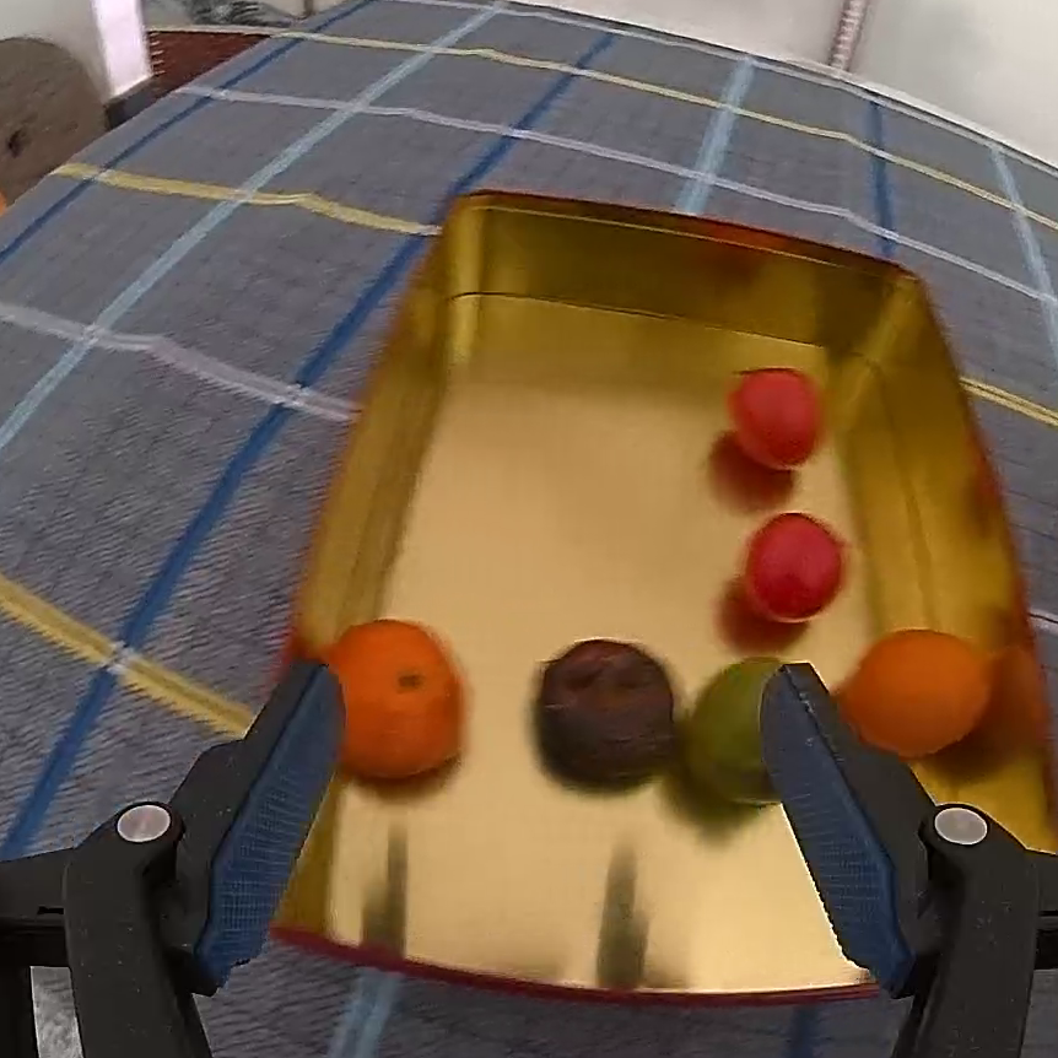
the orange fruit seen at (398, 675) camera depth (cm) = 16.2
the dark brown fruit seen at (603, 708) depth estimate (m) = 0.170
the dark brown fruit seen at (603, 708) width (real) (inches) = 1.3
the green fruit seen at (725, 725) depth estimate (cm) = 16.4
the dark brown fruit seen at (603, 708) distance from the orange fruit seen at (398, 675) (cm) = 4.8
